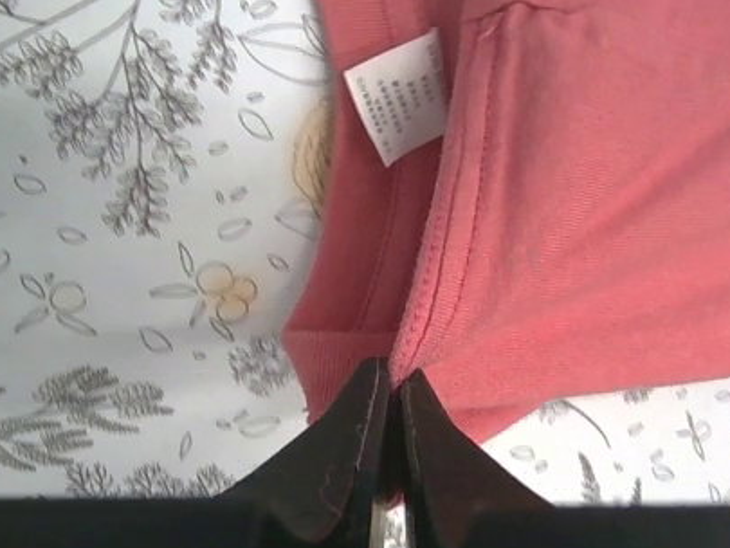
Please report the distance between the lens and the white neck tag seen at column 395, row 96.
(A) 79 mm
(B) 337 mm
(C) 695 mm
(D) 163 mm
(D)
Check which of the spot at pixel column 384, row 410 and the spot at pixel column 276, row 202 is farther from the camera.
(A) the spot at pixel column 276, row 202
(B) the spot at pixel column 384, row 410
(A)
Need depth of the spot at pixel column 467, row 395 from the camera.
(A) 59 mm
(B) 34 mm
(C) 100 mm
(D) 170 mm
(D)
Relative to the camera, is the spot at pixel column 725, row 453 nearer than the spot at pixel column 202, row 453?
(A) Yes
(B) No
(B)
